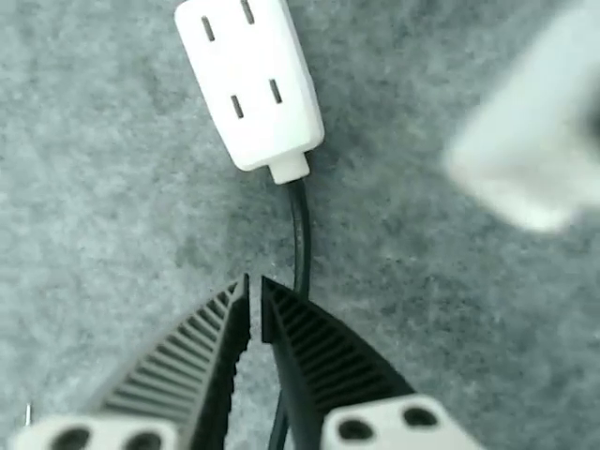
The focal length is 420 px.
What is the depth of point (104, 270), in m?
0.15
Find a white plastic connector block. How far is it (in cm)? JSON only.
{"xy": [240, 42], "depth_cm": 11.5}
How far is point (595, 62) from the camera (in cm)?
12.3
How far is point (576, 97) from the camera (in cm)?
12.5
